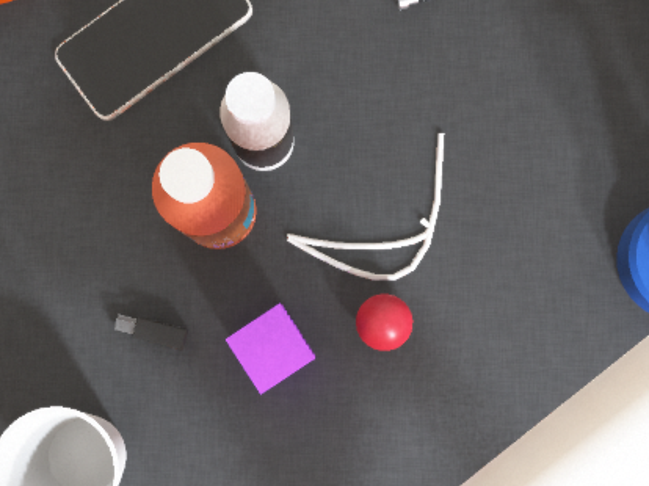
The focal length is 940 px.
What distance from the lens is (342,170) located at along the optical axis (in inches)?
27.77

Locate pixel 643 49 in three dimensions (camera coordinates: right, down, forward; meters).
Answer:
(0.240, -0.146, 0.714)

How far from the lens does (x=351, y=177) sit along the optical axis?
2.313ft

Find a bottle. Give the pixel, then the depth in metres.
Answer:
[257, 121], 0.576 metres

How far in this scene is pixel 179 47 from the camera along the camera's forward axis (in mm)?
705

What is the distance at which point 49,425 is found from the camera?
25.82 inches

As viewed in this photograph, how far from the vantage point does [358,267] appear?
2.293 ft

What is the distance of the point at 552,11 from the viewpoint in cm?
71.7

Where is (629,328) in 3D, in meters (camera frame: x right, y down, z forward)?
(0.224, 0.063, 0.695)

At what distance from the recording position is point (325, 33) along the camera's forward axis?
0.715 metres

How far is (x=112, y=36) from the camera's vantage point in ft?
2.316
